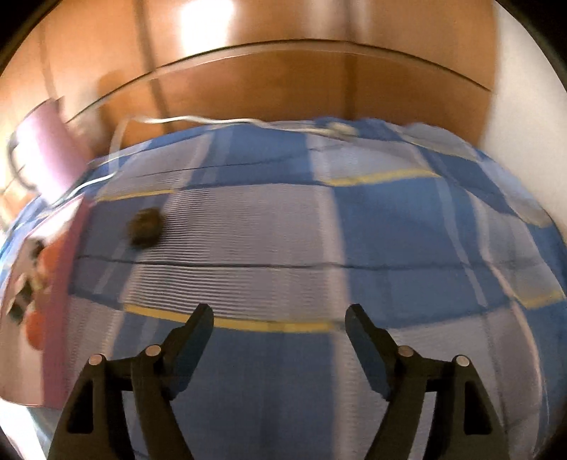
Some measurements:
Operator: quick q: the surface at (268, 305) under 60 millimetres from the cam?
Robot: No
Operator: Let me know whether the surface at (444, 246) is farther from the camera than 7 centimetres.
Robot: Yes
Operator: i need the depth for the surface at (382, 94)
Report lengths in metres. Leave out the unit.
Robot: 0.306
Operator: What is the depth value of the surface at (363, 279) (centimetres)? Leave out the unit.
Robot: 14.4
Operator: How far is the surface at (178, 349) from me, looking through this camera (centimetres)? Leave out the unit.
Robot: 7.0
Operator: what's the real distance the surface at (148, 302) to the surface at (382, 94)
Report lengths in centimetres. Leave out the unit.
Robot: 47.7
